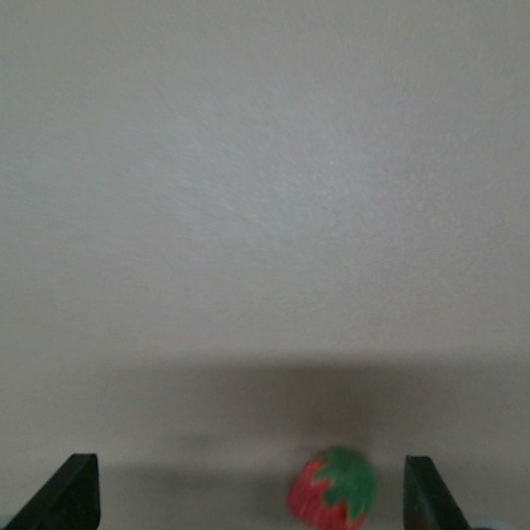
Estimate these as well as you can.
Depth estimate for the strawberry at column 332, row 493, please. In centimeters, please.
19.8

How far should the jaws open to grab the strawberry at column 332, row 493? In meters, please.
0.030

